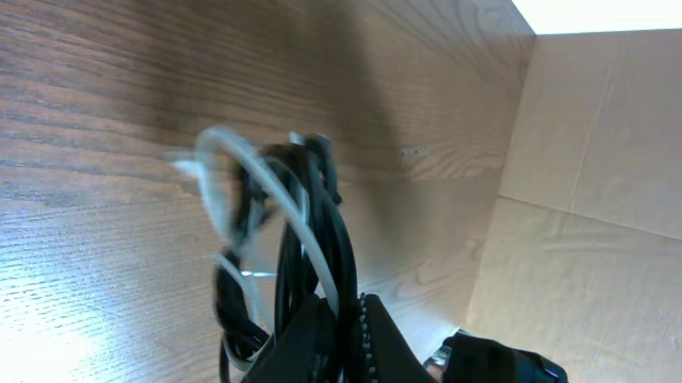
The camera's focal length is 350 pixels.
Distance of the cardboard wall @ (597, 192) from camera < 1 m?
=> Yes
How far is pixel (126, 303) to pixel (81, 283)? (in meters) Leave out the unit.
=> 0.036
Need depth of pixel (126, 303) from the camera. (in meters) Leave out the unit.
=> 0.248
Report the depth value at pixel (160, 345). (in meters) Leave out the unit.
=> 0.277
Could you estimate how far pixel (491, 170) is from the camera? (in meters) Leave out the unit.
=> 0.839
